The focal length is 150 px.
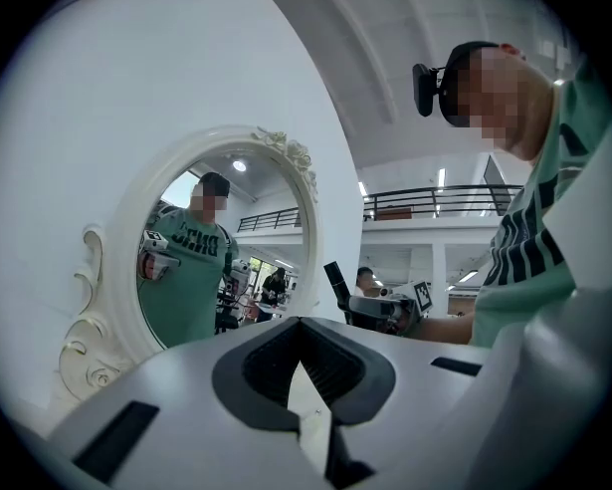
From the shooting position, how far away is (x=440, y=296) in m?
1.866

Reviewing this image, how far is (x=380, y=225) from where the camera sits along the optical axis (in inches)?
118.68

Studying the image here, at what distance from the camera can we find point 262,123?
310 millimetres

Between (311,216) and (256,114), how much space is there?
1.142ft

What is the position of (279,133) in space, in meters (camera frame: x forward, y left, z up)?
(0.343, 0.071, 0.296)

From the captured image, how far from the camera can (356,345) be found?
0.062 m

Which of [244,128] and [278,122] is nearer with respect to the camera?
[244,128]

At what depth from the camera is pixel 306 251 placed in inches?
20.72

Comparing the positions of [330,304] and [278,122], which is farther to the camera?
[330,304]

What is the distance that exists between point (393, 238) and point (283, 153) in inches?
120.55

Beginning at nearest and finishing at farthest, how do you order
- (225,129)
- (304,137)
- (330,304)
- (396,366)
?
(396,366)
(225,129)
(304,137)
(330,304)

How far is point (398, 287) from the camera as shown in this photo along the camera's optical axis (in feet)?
0.908

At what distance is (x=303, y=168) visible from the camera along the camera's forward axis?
1.414 feet

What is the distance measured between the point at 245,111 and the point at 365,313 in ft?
1.625

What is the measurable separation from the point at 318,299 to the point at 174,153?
56.0 centimetres

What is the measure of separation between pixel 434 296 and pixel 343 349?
287.8cm

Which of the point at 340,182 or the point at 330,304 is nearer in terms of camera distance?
the point at 330,304

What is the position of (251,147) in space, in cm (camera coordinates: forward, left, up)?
(30.7, 12.9, 23.0)

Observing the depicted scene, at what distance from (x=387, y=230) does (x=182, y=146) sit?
335.6 centimetres

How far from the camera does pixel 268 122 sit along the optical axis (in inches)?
12.85

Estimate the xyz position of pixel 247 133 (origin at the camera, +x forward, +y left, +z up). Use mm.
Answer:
(278, 132, 250)

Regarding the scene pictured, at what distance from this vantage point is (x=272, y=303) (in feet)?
9.195

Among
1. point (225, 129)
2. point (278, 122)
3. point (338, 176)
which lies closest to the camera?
point (225, 129)
